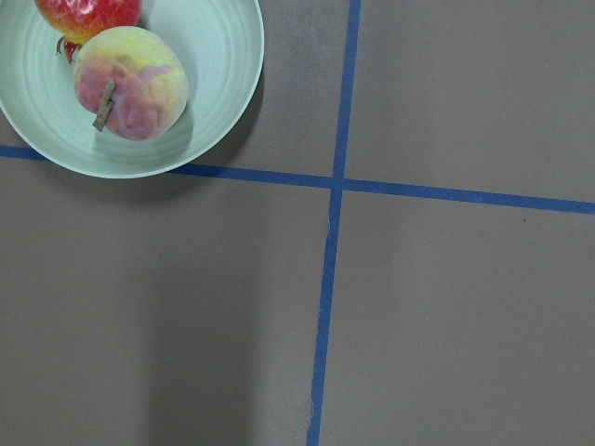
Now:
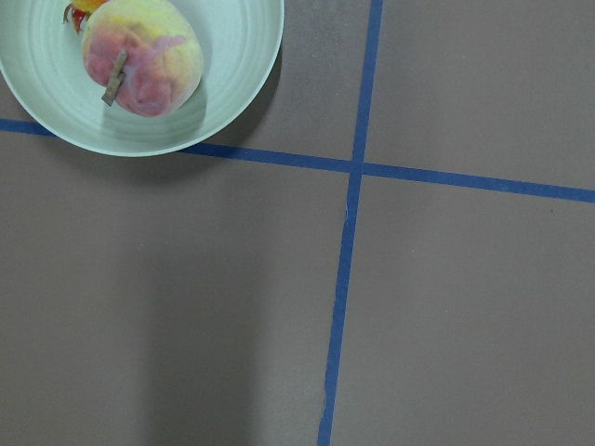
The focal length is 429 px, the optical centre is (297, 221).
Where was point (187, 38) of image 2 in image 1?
[171, 67]
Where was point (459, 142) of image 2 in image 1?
[434, 157]
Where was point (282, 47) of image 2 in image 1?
[264, 72]
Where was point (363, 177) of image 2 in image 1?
[344, 192]
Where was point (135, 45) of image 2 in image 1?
[122, 76]
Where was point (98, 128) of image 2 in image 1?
[90, 152]
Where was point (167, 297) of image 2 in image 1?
[159, 312]
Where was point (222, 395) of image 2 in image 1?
[213, 406]
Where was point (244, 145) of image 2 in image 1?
[230, 165]
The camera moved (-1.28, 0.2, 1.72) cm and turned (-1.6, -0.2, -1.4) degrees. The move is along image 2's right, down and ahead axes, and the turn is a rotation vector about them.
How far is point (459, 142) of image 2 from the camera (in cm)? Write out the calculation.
In image 1: (434, 157)
Lens distortion: small
Without the rotation = (434, 157) rotated by (1.6, 0.2, 1.4) degrees = (438, 148)
Disparity in x = 438 - 459 = -21 px
Pixels from centre = 438 - 297 = 141 px
Depth = (focal length * move right - pixels from centre * move ahead) / disparity = (429 * (-1.28) - 141 * 1.72) / (-21) = (-549.12 - 242.52) / (-21) = -791.64 / (-21) = 37.7 cm
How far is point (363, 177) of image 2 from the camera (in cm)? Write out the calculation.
In image 1: (344, 192)
Lens distortion: small
Without the rotation = (344, 192) rotated by (1.6, 0.2, 1.4) degrees = (346, 181)
Disparity in x = 346 - 363 = -17 px
Pixels from centre = 346 - 297 = 49 px
Depth = (focal length * move right - pixels from centre * move ahead) / disparity = (429 * (-1.28) - 49 * 1.72) / (-17) = (-549.12 - 84.28) / (-17) = -633.4 / (-17) = 37.3 cm
